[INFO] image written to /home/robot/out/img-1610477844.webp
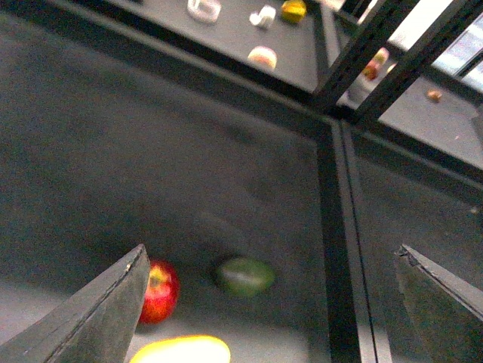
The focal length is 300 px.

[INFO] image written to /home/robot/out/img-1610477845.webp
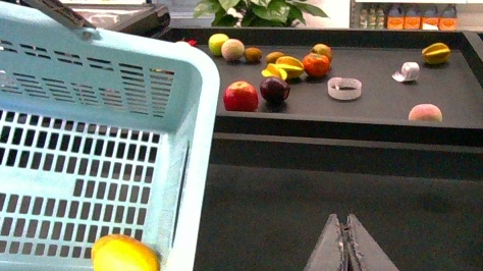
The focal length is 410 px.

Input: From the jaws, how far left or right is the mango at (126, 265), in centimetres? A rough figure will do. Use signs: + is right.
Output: -19
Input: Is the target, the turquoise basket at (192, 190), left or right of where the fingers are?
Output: left
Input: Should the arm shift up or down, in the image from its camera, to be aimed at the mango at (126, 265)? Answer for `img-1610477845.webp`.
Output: down
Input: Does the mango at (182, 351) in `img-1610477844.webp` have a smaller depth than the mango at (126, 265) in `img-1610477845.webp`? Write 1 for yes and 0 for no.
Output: 1
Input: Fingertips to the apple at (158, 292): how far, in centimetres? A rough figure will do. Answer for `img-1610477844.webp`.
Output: 29
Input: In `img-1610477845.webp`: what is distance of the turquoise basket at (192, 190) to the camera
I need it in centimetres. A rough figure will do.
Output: 37
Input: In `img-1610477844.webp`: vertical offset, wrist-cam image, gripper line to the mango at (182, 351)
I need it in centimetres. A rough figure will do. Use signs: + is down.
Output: 25
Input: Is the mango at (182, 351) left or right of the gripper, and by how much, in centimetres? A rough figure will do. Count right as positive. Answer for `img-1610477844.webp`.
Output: -7
